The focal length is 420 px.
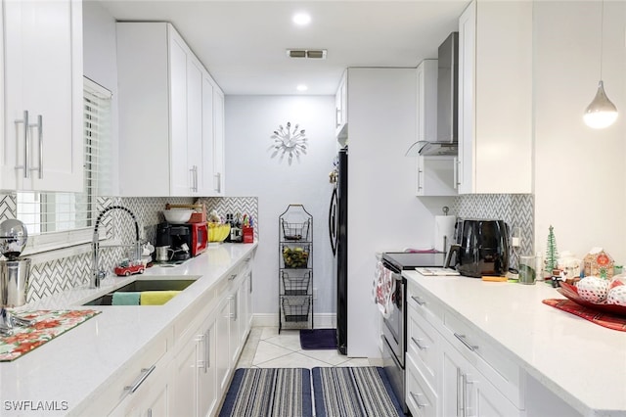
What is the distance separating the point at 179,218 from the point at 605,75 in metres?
3.02

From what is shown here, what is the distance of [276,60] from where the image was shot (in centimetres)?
338

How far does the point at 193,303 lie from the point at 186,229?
1550 millimetres

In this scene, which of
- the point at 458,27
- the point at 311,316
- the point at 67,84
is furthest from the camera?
the point at 311,316

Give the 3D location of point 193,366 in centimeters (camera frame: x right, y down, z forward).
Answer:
(-57, 75, 200)

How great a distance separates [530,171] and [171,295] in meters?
2.05

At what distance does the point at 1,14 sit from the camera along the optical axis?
3.89 feet

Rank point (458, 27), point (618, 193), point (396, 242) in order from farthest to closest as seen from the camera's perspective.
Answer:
1. point (396, 242)
2. point (458, 27)
3. point (618, 193)

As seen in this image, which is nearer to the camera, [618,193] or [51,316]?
[51,316]

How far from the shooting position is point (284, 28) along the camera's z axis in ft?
9.05

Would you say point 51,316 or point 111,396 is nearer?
point 111,396

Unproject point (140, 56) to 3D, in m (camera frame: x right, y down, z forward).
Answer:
(-1.08, -0.96, 2.65)

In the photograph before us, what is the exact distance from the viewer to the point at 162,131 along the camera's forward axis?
267 centimetres

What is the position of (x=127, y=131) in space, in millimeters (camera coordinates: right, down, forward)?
(-1171, -485, 2662)

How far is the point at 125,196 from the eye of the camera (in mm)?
2676

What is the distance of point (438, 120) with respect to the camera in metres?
3.02

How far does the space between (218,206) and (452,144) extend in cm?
269

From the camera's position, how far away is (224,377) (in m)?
2.77

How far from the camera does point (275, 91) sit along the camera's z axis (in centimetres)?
439

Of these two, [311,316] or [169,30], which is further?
[311,316]

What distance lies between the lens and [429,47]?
3131 millimetres

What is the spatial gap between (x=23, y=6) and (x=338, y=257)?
2882mm

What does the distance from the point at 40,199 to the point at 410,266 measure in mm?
2145
